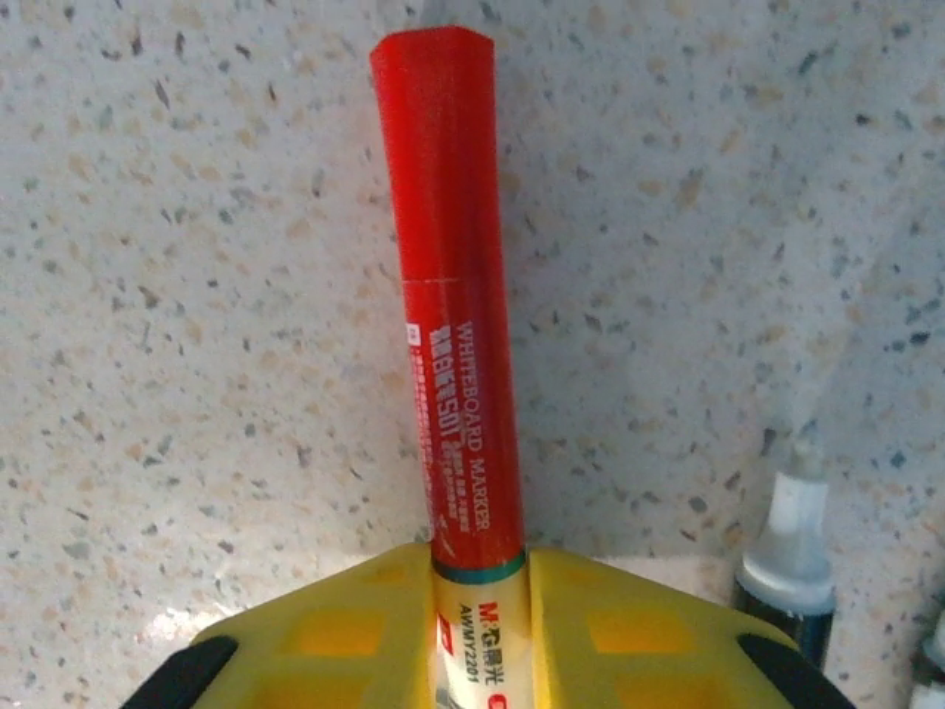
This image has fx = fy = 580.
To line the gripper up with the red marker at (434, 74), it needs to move 0.6 centimetres left.
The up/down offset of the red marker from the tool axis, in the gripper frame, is 7.2 centimetres up.
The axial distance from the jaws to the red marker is 1.0 centimetres.
